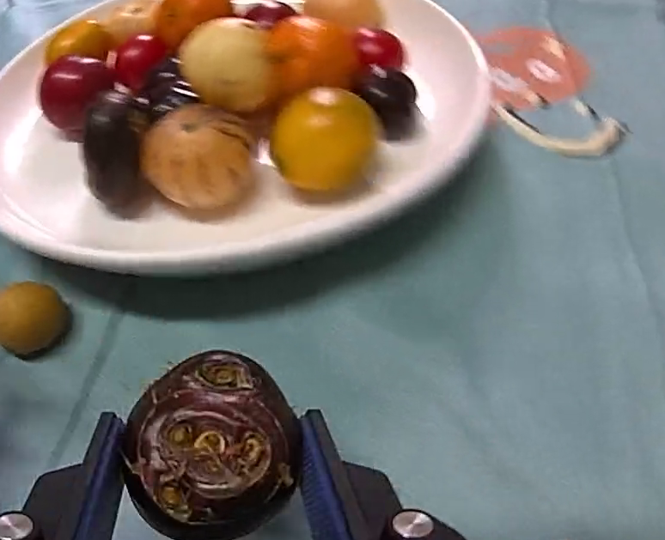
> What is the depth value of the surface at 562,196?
Roughly 0.215 meters
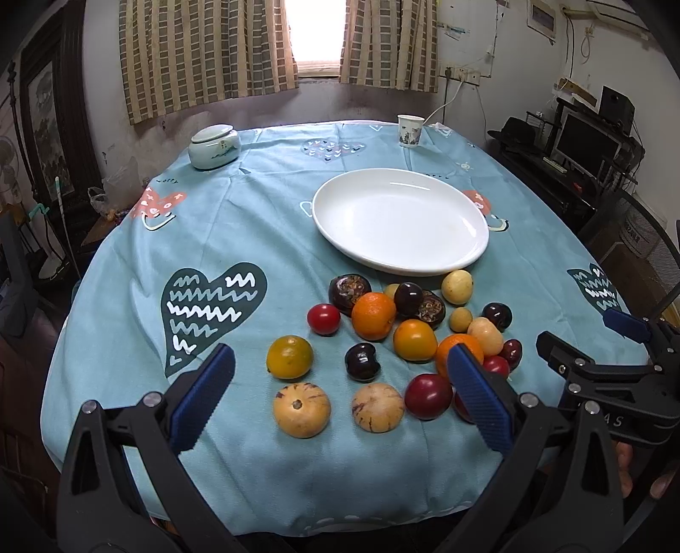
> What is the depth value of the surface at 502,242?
Roughly 0.357 meters
